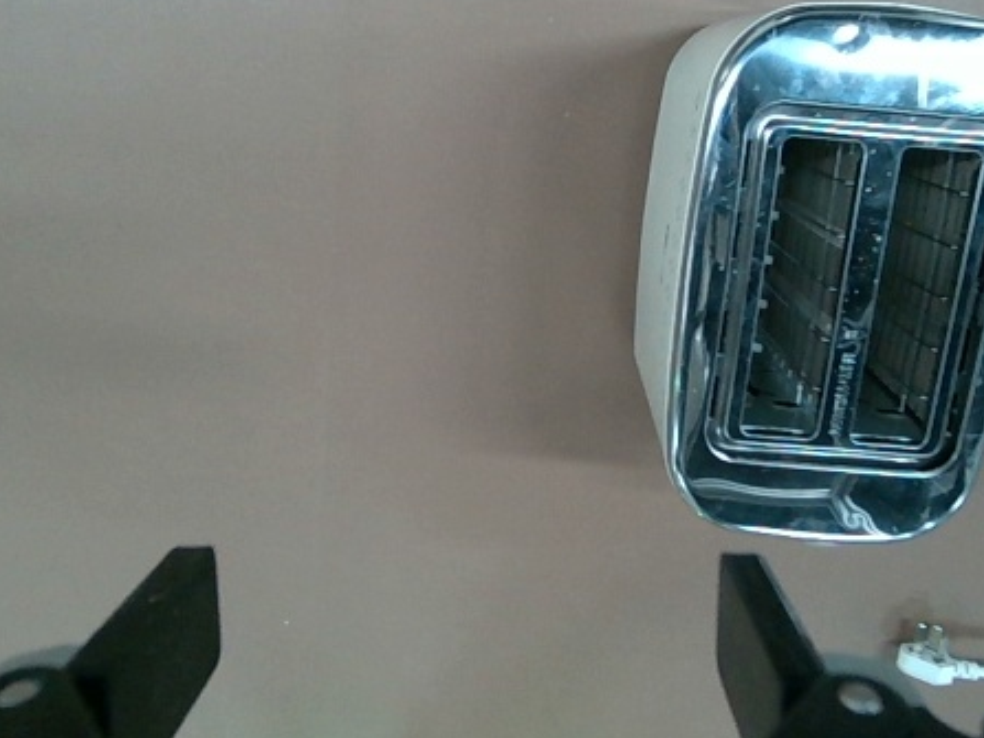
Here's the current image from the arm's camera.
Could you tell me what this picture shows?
A two-slot toaster with a shiny metal top sits on a plain brownish surface, with a white plug nearby and two dark gripper fingers at the bottom edge.
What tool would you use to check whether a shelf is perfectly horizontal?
A spirit level
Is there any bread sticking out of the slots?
No, there isn't.
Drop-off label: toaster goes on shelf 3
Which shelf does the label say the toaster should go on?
The toaster should go on shelf 3.
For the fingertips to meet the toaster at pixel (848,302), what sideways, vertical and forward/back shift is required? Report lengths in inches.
right: 6.1 inches; up: 0.6 inches; forward: 8.6 inches
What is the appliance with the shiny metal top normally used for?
Toasting bread
